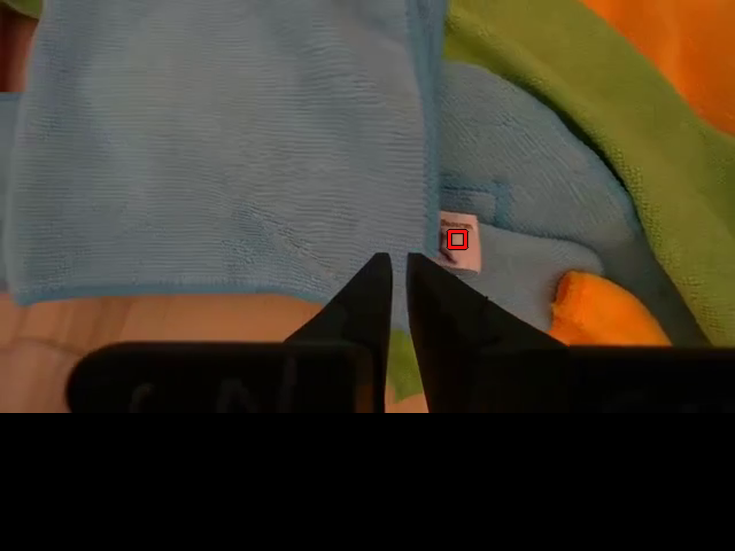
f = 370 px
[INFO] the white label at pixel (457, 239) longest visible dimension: 2.0 centimetres
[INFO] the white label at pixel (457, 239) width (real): 1.4 centimetres
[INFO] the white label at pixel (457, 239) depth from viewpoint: 13.8 centimetres
